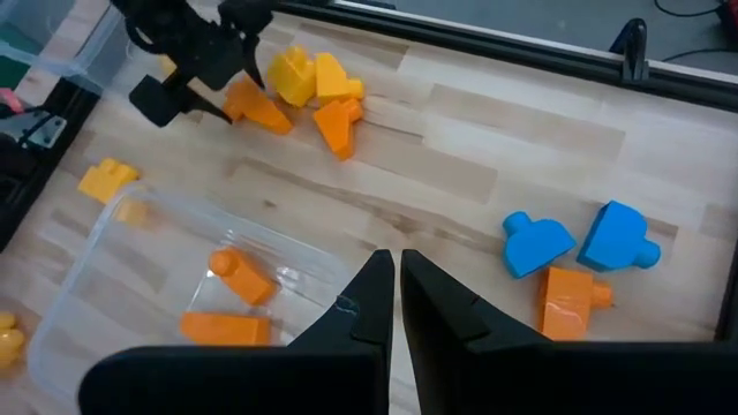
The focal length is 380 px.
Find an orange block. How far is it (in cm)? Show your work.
Location: (572, 294)
Edges: (541, 303), (610, 306)
Size in the image = sqrt((610 - 541)^2 + (306 - 303)^2) = 69 px
Physical size: about 6.5 cm
Distance from the camera = focal length * physical size / size in the image = 380 * 6.5 / 69 = 35.8 cm
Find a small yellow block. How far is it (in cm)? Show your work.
Location: (106, 178)
Edges: (87, 194), (124, 165)
Size in the image = sqrt((124 - 87)^2 + (194 - 165)^2) = 47 px
Physical size: about 6.2 cm
Distance from the camera = focal length * physical size / size in the image = 380 * 6.2 / 47 = 50.1 cm
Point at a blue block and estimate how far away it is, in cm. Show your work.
Location: (539, 240)
Edges: (502, 257), (556, 221)
Size in the image = sqrt((556 - 502)^2 + (257 - 221)^2) = 65 px
Physical size: about 6.3 cm
Distance from the camera = focal length * physical size / size in the image = 380 * 6.3 / 65 = 36.8 cm
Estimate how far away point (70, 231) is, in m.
0.53
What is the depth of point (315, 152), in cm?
48.5
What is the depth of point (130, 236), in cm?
50.8
